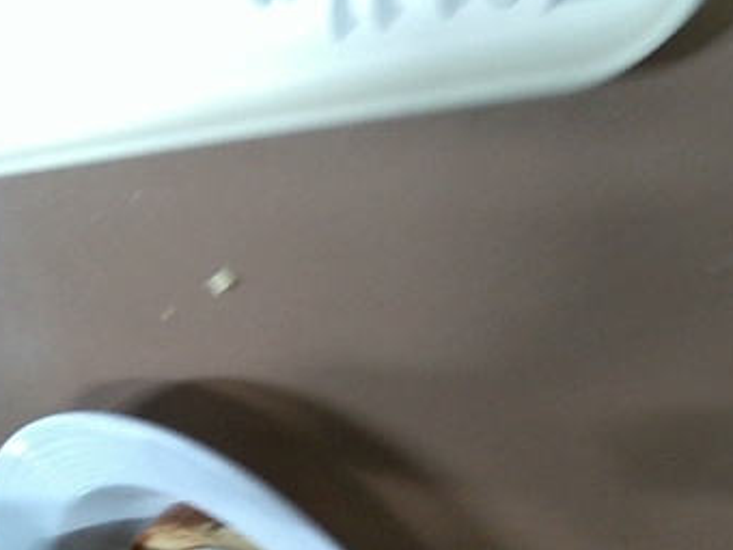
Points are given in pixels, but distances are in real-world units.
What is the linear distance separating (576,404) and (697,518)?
40 mm

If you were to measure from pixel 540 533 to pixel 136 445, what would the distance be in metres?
0.121

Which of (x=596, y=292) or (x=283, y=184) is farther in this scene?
(x=283, y=184)

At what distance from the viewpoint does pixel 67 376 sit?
31.4 centimetres

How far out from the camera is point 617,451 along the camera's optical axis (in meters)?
0.200

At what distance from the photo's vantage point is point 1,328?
32.6cm

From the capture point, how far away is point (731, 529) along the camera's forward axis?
19.1 centimetres

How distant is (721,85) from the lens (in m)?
0.161

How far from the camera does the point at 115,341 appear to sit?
0.955ft

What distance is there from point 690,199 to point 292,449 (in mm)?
147

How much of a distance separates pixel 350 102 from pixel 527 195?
4.8 centimetres

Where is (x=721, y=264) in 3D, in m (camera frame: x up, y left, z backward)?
(0.002, -0.074, -0.172)

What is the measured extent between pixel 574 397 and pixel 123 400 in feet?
0.558

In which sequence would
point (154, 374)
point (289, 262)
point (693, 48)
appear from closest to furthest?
point (693, 48) → point (289, 262) → point (154, 374)

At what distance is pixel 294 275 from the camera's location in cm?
23.6

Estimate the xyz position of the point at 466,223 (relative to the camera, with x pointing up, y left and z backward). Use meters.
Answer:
(0.012, -0.024, -0.201)

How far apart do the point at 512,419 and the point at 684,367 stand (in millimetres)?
48

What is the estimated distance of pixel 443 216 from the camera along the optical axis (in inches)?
8.04

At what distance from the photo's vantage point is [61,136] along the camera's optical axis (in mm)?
264

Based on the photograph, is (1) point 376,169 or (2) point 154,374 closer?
(1) point 376,169

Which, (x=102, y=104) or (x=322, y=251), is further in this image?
(x=102, y=104)

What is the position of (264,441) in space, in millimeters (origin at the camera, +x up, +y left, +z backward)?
(-54, 33, -268)

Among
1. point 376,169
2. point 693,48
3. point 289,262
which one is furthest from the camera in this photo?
point 289,262
